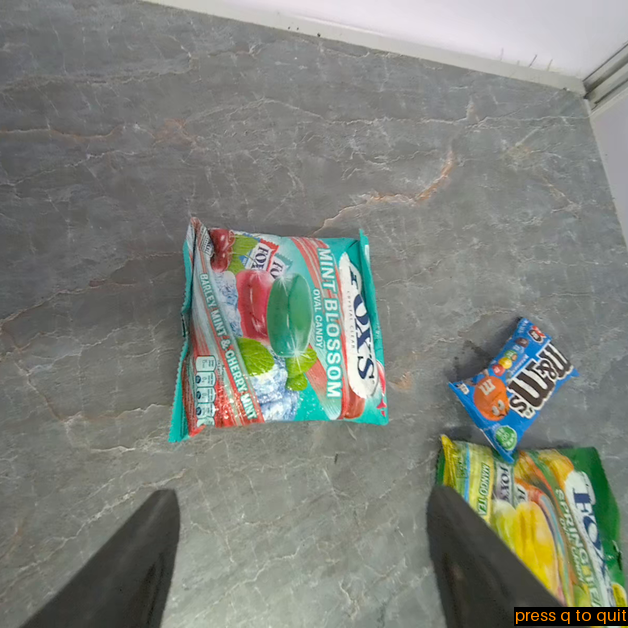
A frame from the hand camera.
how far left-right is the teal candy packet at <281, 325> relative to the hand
It's 0.007 meters left.

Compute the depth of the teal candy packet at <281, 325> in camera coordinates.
0.218 meters, roughly.

